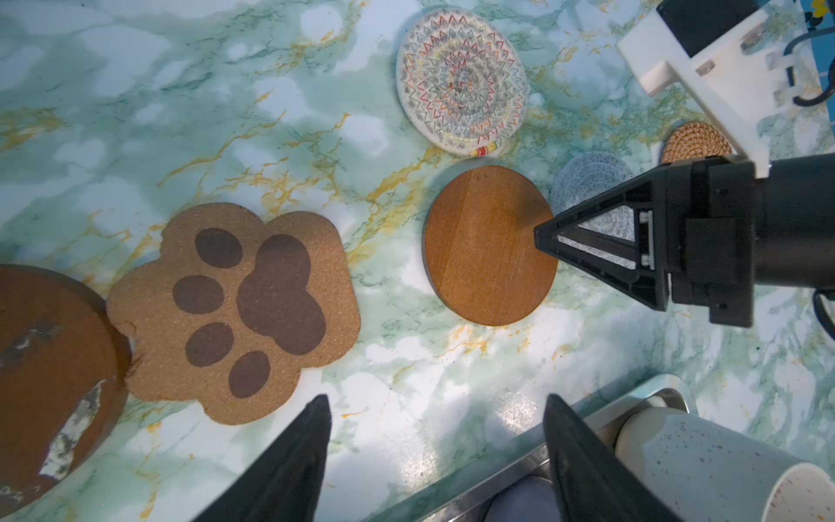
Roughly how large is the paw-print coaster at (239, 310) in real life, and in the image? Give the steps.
True size ≈ 12.1 cm
Edges: (206, 204), (259, 417)
Apparent size = sqrt((259 - 206)^2 + (417 - 204)^2) = 219 px
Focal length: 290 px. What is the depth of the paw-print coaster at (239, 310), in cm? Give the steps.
Distance from the camera = focal length * true size / apparent size = 290 * 12.1 / 219 = 16.0 cm
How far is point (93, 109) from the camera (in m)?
0.160
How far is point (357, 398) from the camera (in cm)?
19.1
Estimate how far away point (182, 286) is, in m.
0.164
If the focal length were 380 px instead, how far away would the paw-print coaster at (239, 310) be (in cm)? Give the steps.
Distance from the camera = focal length * true size / apparent size = 380 * 12.1 / 219 = 21.0 cm
